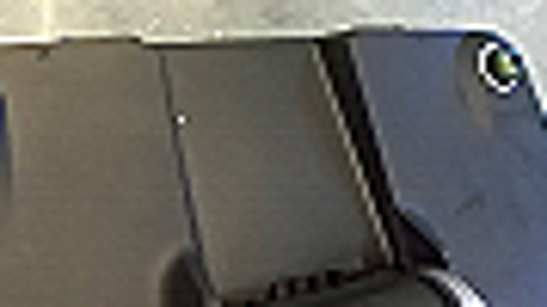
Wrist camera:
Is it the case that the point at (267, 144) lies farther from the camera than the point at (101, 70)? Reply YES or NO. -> YES
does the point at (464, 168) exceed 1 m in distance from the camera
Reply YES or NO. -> NO
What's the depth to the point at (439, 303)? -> Approximately 0.410 m.
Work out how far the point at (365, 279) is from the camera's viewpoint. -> Approximately 0.458 m.
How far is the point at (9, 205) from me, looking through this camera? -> About 0.412 m from the camera.
